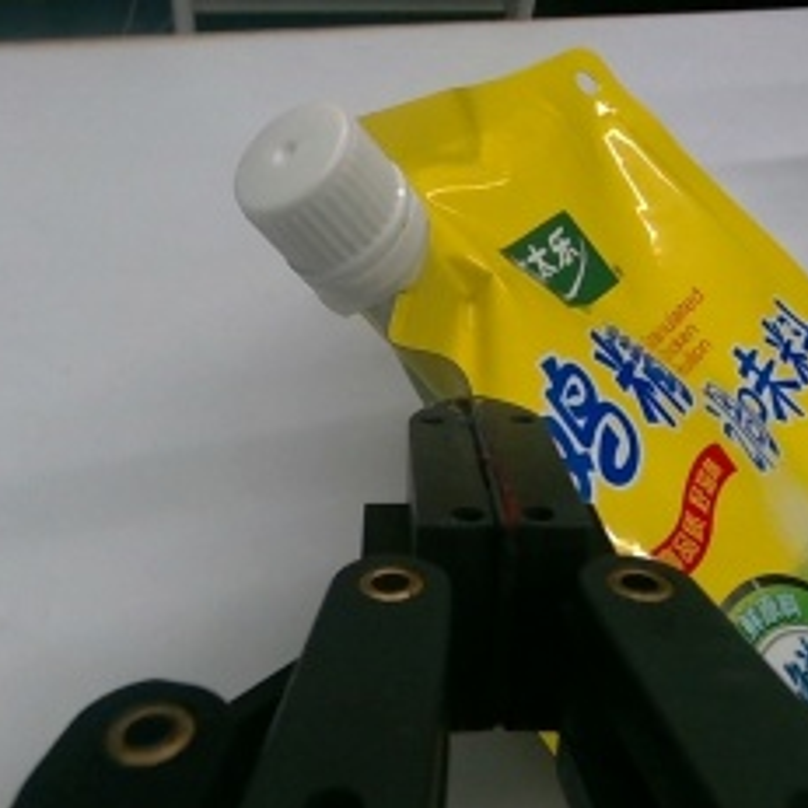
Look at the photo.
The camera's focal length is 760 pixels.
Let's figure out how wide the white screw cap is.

2.2 cm

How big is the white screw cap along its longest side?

3.3 cm

